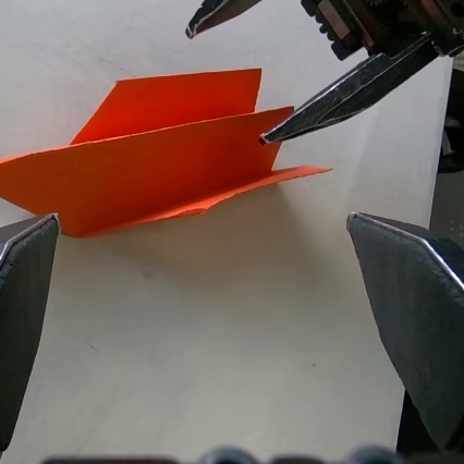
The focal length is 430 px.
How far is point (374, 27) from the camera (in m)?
0.170
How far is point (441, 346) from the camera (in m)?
0.069
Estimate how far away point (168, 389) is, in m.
0.144
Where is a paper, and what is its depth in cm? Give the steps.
Location: (170, 147)
Opposite edges: (121, 80), (150, 221)
Size in the image = sqrt((150 - 121)^2 + (221 - 80)^2) = 144 px
Actual size ≈ 5.8 cm
Distance from the camera = focal length * actual size / size in the image = 430 * 5.8 / 144 = 17.3 cm
